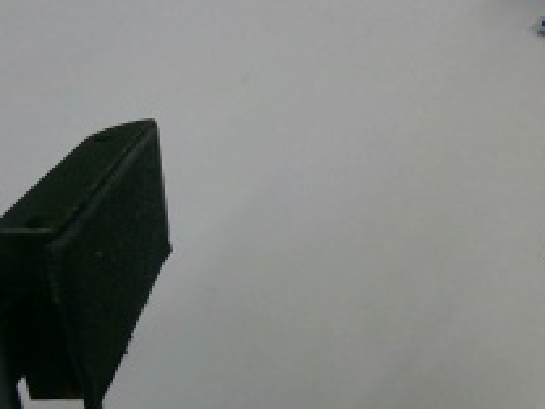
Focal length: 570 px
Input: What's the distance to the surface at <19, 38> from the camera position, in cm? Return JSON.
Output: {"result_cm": 28.0}
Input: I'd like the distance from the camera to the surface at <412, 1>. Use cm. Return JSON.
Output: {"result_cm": 28.5}
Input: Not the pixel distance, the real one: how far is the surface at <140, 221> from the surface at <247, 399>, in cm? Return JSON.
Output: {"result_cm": 9.0}
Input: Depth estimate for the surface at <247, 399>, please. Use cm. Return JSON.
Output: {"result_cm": 16.8}
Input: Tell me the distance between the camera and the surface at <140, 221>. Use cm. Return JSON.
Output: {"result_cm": 9.8}
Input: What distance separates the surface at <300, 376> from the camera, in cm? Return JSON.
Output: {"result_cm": 17.1}
